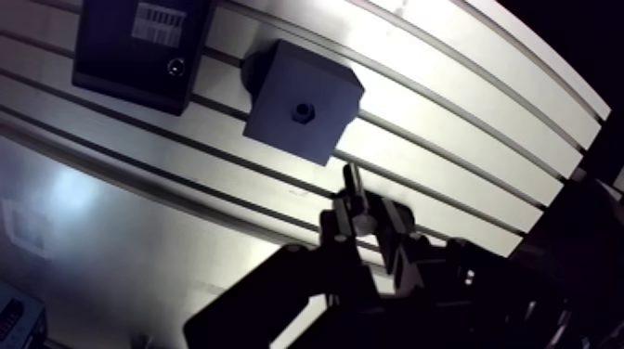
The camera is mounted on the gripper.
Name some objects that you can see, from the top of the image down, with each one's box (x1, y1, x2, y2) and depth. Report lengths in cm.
1. black box: [72, 0, 215, 115], 30.6 cm
2. black box: [243, 40, 364, 165], 27.1 cm
3. black box: [0, 281, 47, 349], 45.9 cm

